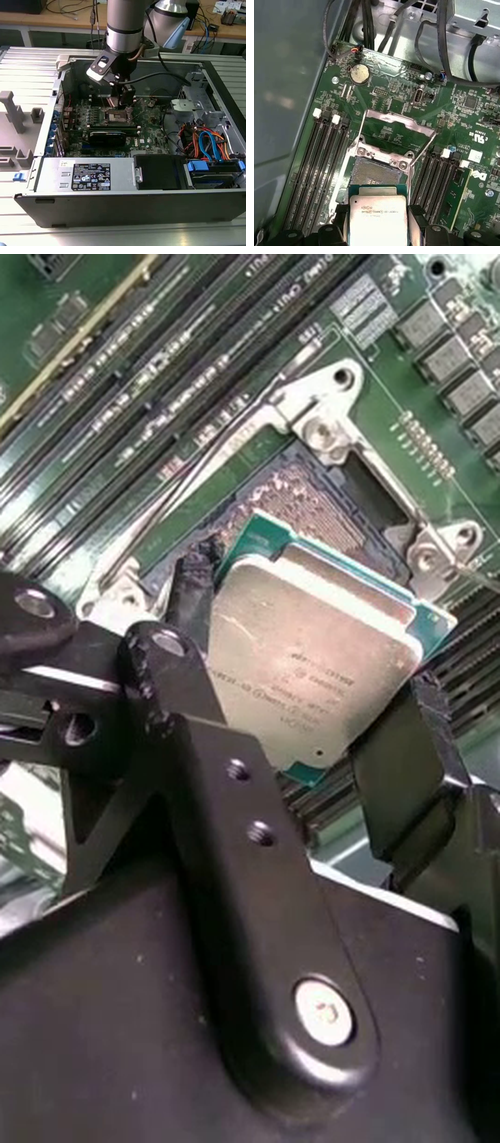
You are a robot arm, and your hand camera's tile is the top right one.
Which is closer to the camera if you compare the spot at pixel column 433, row 230 and the spot at pixel column 273, row 222? Answer in a sentence. Answer: Looking at the spot at pixel column 433, row 230 and the spot at pixel column 273, row 222, what sits nearer the lens is the spot at pixel column 433, row 230.
Estimate the distance that separates the spot at pixel column 433, row 230 and the spot at pixel column 458, row 37. Answer in a sentence. Answer: The actual distance between the spot at pixel column 433, row 230 and the spot at pixel column 458, row 37 is close to 21.5 centimetres.
What distance is the spot at pixel column 421, row 156 from the camera at? Answer in a sentence. Answer: Measured from the camera, the spot at pixel column 421, row 156 is 22.0 centimetres away.
So how far is the spot at pixel column 273, row 222 from the spot at pixel column 406, row 23? Answer in a sentence. Answer: The vector from the spot at pixel column 273, row 222 to the spot at pixel column 406, row 23 has a length of 27.0 centimetres.
What distance is the spot at pixel column 343, row 19 from the camera at? Answer in a sentence. Answer: Seen from the camera, the spot at pixel column 343, row 19 lies at a depth of 23.6 centimetres.
How far from the camera would you say the spot at pixel column 458, row 37 is? Answer in a sentence. Answer: The distance between the camera and the spot at pixel column 458, row 37 comes out to 23.9 centimetres.
